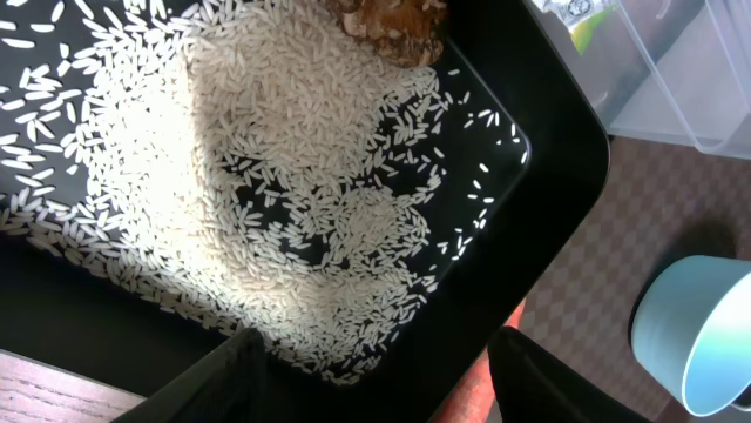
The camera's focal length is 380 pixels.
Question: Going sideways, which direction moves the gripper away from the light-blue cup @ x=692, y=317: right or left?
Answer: left

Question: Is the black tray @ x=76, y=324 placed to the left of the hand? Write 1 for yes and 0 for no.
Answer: 1

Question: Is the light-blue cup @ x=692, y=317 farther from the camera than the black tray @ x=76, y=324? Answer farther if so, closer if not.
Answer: farther

